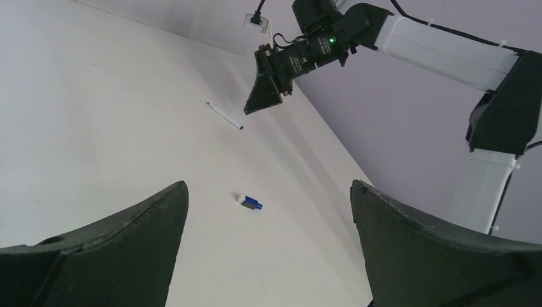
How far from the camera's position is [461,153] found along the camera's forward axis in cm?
71.6

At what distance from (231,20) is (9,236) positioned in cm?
66.8

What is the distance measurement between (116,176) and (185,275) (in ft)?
0.473

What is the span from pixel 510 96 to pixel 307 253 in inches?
14.08

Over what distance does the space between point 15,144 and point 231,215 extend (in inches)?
10.27

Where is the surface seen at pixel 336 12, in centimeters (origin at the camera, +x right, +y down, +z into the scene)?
(10.3, -22.9, 43.8)

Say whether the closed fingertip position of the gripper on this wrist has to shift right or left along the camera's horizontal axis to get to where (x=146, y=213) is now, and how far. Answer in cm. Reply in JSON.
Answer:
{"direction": "left", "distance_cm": 4.4}

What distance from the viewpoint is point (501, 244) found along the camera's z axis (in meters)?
0.066

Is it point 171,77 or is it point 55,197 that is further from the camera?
point 171,77

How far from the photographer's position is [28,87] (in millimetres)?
334

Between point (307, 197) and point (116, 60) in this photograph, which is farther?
point (307, 197)

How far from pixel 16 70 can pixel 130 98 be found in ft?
0.432

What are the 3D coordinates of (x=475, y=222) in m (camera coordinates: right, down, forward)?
(0.297, 0.100, 0.398)

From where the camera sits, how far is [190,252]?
0.328 metres

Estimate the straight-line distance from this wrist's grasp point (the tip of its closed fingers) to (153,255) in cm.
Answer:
6.6

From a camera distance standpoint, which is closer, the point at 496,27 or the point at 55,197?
the point at 55,197

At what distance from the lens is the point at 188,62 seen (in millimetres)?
606

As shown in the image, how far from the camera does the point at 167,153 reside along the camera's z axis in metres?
0.404

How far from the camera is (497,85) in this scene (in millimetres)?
365

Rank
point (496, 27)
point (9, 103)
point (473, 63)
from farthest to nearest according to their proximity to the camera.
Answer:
point (496, 27) > point (473, 63) > point (9, 103)

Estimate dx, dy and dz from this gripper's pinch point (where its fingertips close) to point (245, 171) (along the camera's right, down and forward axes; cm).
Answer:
(-4.7, 1.2, 33.7)

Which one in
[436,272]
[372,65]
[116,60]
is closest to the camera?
[436,272]

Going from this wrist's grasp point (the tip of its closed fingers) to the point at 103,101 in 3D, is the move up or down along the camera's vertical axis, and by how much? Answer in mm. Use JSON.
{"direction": "up", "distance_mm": 95}

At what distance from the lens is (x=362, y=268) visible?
51.7 cm

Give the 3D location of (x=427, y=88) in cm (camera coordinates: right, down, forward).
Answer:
(43.1, -18.4, 75.5)

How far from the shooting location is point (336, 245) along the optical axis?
514mm

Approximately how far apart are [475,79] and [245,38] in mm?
609
